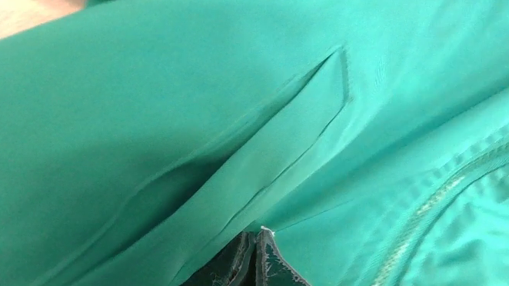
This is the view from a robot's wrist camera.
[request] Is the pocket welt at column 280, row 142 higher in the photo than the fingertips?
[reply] Yes.
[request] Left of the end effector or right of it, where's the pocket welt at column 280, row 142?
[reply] Right.
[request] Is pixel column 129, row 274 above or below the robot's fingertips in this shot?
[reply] Below.
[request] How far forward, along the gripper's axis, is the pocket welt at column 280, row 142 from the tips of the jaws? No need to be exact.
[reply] 32mm.
